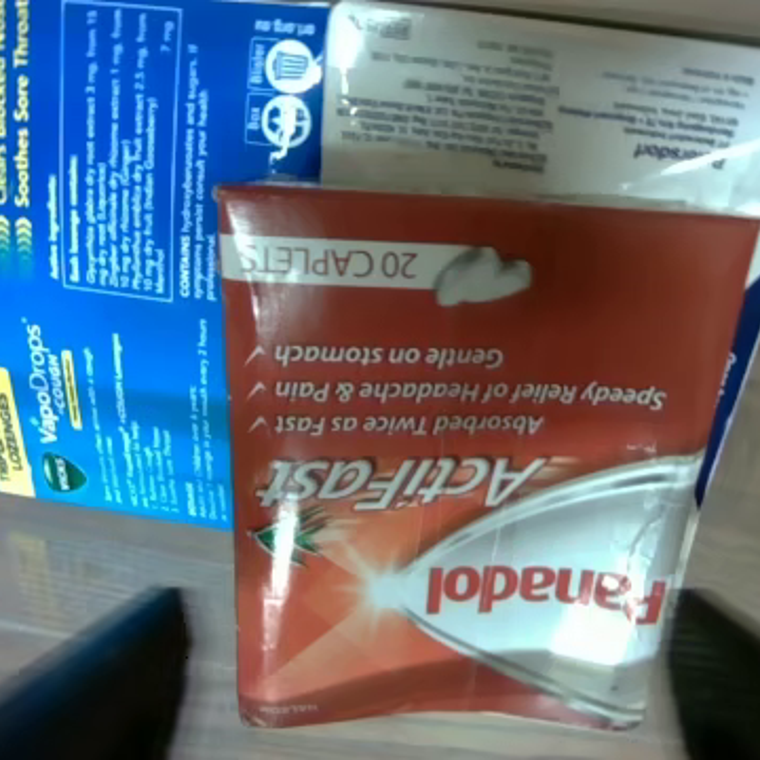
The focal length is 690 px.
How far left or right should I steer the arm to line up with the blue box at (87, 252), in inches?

2.6 to the left

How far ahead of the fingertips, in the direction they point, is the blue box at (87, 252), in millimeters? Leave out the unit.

63

